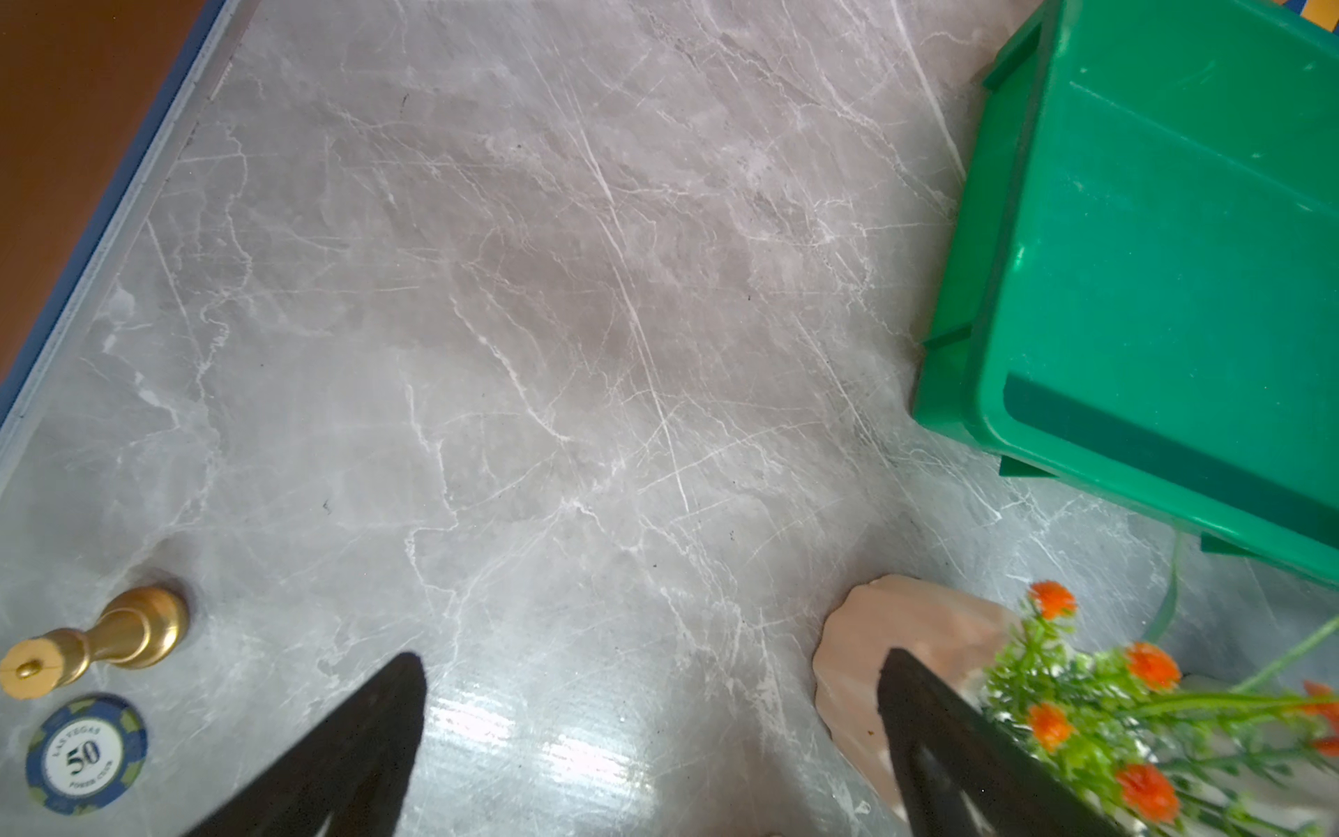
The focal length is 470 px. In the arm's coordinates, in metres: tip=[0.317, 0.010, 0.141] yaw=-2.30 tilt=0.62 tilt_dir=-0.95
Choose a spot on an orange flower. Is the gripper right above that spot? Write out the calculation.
Orange flower: pixel (1151, 794)
Spot straight below the gripper: (615, 566)
Error right in the picture ≈ 0.094 m
Error up in the picture ≈ -0.019 m
Picture right, in the arm's axes = (cos(yaw), sin(yaw)) = (cos(-2.30), sin(-2.30)) = (-0.666, -0.746)
Picture up, in the arm's axes = (-sin(yaw), cos(yaw)) = (0.746, -0.666)
Move = error right · picture right + error up · picture up = 0.094 · (-0.666, -0.746) + (-0.019) · (0.746, -0.666) = (-0.077, -0.057) m
Target = tip + move = (0.317, 0.010) + (-0.077, -0.057) = (0.240, -0.047) m
Distance to move = √((-0.077)² + (-0.057)²) = 0.096 m
Lined up (within 0.02 m)? 0.096 ≥ 0.02, so no
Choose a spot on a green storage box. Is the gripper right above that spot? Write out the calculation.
Green storage box: pixel (1132, 347)
Spot straight below the gripper: (615, 566)
Error right in the picture ≈ 0.294 m
Error up in the picture ≈ 0.107 m
Picture right, in the arm's axes = (cos(yaw), sin(yaw)) = (cos(-2.30), sin(-2.30)) = (-0.666, -0.746)
Picture up, in the arm's axes = (-sin(yaw), cos(yaw)) = (0.746, -0.666)
Move = error right · picture right + error up · picture up = 0.294 · (-0.666, -0.746) + 0.107 · (0.746, -0.666) = (-0.116, -0.291) m
Target = tip + move = (0.317, 0.010) + (-0.116, -0.291) = (0.201, -0.281) m
Distance to move = √((-0.116)² + (-0.291)²) = 0.313 m
Lined up (within 0.02 m)? 0.313 ≥ 0.02, so no
